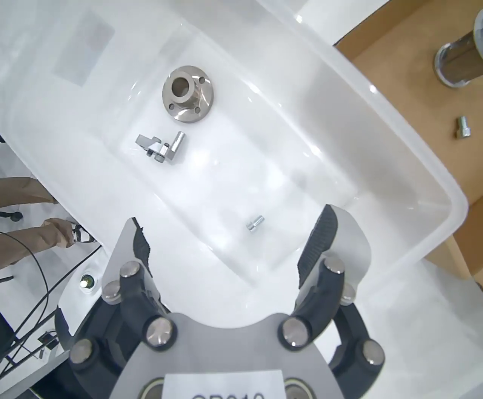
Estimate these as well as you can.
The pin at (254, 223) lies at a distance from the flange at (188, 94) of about 161 millimetres.
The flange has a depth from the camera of 187 millimetres.
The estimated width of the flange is 58 millimetres.
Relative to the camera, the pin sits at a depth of 218 millimetres.
